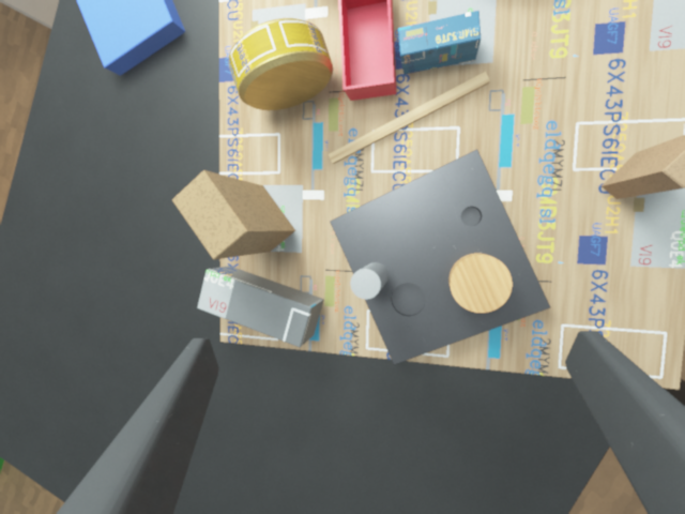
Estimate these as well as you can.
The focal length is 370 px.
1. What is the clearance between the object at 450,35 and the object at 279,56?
5.7 centimetres
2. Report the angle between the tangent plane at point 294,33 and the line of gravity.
51 deg
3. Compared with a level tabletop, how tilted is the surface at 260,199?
90 deg
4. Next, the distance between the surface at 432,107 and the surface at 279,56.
13.9 centimetres
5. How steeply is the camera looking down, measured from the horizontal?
76 deg
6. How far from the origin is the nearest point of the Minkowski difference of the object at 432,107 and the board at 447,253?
4.9 centimetres
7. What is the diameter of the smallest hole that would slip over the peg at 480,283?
4.8 centimetres
